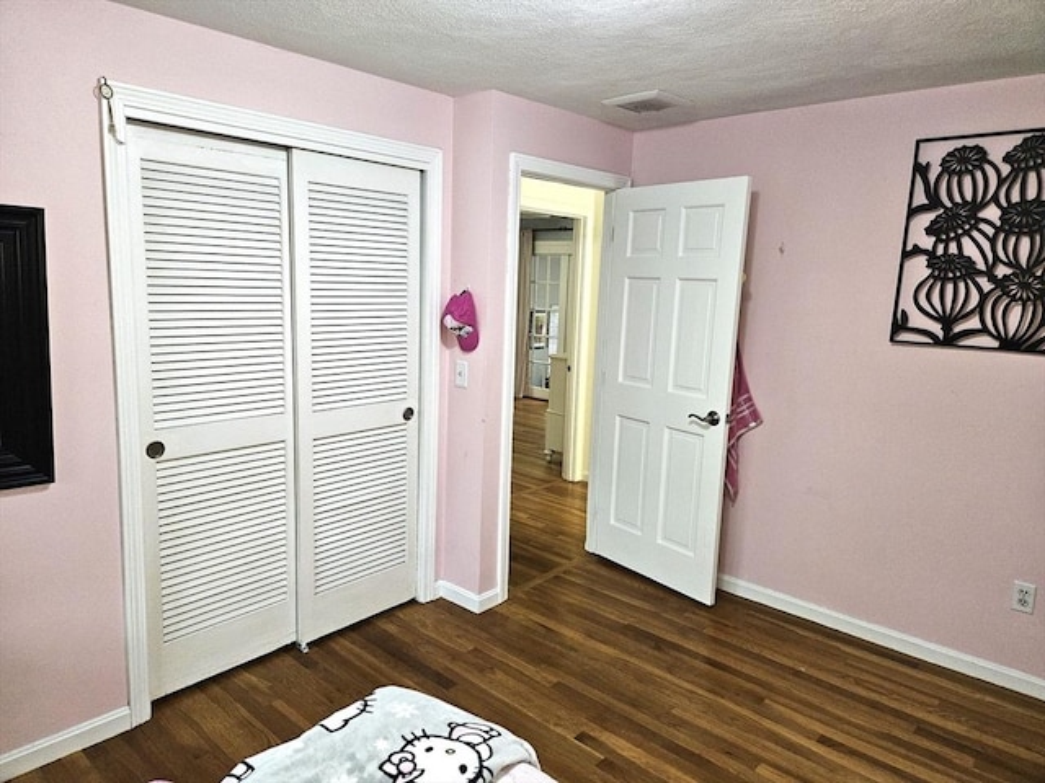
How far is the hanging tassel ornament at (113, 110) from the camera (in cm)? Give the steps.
Edges: (102, 76), (124, 143)
Real size ≈ 21.0 cm
Size in the image = √((124 − 102)² + (143 − 76)²) = 71 px
Focal length ≈ 690 px
Depth = focal length × real size ÷ size in the image = 690 × 21.0 ÷ 71 = 204.1 cm
